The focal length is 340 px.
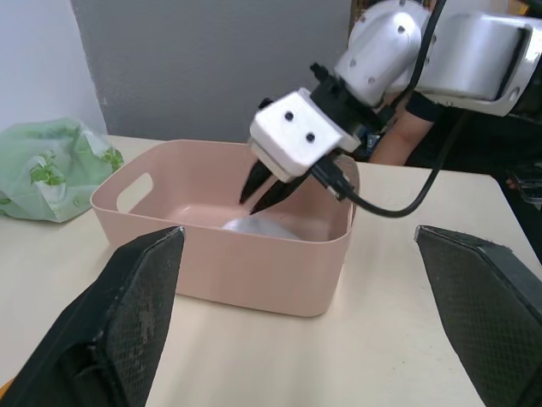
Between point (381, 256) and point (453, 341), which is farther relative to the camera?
point (381, 256)

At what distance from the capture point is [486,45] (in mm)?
201

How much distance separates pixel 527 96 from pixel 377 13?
0.363ft

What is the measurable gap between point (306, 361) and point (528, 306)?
23.3 cm

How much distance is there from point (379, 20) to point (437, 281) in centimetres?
19.4

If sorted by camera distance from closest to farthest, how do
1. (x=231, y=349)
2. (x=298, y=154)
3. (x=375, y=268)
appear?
1. (x=298, y=154)
2. (x=231, y=349)
3. (x=375, y=268)

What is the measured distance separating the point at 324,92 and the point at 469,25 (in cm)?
9.4

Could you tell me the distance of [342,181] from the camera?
0.737ft

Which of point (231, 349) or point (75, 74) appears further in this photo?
point (75, 74)

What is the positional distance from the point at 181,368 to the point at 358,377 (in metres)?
0.137

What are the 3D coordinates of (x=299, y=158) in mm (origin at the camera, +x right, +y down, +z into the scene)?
(17, -27, 207)

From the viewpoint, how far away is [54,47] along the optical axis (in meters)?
0.649

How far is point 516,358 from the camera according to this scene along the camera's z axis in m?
0.061

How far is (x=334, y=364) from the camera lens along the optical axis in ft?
0.860

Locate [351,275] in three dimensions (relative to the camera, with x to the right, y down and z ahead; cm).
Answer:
(8.1, 7.2, 34.0)

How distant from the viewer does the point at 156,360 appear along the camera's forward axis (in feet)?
0.248

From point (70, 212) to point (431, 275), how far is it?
44.1 cm

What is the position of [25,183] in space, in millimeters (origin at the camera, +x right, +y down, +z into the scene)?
(-303, -24, 413)

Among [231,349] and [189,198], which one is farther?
[189,198]

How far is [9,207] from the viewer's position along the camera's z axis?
431mm

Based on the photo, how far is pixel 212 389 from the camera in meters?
0.251

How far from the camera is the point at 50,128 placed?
0.485 meters

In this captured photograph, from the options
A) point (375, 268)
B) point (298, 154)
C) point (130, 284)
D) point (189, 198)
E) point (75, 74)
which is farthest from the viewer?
point (75, 74)
